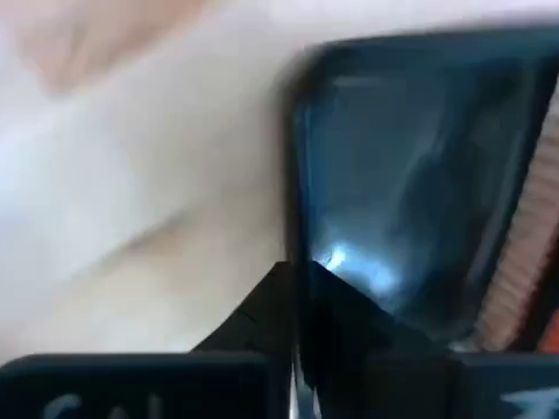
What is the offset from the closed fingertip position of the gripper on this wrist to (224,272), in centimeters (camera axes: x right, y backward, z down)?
(-2.5, -2.6, 0.3)

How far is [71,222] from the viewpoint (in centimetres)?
11.0

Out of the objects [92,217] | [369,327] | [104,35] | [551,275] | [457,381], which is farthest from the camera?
[551,275]

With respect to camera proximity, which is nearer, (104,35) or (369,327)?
(369,327)

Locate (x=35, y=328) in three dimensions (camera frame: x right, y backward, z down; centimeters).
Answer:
(-8.4, -12.4, 4.1)

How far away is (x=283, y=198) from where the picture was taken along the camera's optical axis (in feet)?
0.413

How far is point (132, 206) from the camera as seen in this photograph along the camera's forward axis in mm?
114

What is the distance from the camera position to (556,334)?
136 millimetres

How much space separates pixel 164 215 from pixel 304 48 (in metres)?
0.065

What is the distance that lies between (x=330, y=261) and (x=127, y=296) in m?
0.072

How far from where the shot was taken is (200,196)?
11.9 centimetres

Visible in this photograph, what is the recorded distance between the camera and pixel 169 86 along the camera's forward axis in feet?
0.329

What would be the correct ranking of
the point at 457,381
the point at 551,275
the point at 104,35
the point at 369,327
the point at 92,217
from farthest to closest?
the point at 551,275 > the point at 92,217 > the point at 104,35 > the point at 369,327 > the point at 457,381

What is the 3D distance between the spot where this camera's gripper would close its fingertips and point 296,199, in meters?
0.029

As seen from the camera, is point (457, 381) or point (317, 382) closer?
point (457, 381)

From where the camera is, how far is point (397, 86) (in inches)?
4.63

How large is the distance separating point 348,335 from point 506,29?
10.9cm

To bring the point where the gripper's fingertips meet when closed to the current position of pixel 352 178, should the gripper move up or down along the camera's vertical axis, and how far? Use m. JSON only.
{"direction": "up", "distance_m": 0.030}

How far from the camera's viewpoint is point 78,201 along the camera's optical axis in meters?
0.108

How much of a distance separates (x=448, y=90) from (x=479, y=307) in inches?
3.47

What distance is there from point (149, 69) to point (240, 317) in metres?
0.068

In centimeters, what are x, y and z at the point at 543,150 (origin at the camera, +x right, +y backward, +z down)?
(8.9, -13.1, -2.0)

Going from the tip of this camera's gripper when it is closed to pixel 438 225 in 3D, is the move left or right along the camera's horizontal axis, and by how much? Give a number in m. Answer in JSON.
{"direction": "right", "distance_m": 0.053}

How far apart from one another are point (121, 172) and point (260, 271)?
0.197 ft

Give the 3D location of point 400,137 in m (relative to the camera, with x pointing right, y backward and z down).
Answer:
(0.039, -0.125, -0.023)

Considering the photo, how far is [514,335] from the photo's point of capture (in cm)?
14.4
